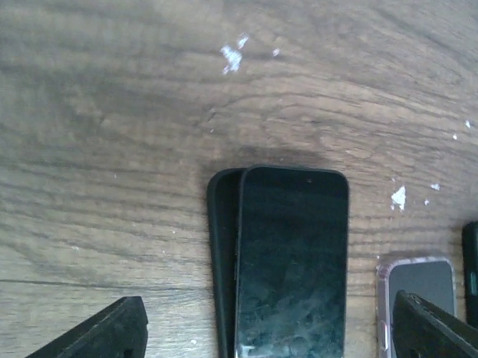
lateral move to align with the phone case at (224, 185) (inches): left 1.0
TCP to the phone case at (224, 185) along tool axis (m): 0.099
